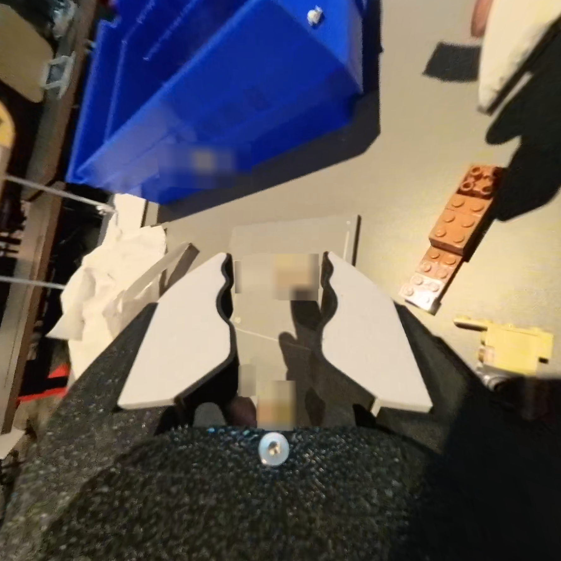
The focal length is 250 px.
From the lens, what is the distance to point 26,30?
1245 mm

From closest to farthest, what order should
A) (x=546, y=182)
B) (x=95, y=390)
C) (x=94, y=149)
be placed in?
(x=95, y=390) < (x=546, y=182) < (x=94, y=149)

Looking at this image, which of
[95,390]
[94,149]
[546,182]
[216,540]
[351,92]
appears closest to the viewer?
[216,540]

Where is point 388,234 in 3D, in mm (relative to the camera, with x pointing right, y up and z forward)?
(68, 29, 159)

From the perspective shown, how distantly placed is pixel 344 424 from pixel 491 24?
11.4 cm

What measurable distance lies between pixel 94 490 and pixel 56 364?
390.6cm

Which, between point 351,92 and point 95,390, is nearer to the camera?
point 95,390

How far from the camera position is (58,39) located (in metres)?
1.652

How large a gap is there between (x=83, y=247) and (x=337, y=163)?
1.989m

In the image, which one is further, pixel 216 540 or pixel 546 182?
pixel 546 182

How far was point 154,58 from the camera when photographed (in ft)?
1.085

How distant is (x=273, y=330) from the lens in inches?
7.71

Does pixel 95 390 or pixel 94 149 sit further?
pixel 94 149

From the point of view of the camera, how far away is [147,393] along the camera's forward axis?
63 millimetres

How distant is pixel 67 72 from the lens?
1.298 metres

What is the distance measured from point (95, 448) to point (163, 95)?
0.602ft

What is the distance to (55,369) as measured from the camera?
2.814 metres

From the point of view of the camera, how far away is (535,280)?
0.117 m

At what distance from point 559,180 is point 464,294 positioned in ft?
0.211

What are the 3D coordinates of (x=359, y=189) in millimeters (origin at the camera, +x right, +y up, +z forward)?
(55, 63, 176)

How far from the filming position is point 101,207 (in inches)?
16.46

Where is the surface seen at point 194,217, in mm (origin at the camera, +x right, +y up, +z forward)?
(-100, 74, 295)

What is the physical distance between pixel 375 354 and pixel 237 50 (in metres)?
0.156
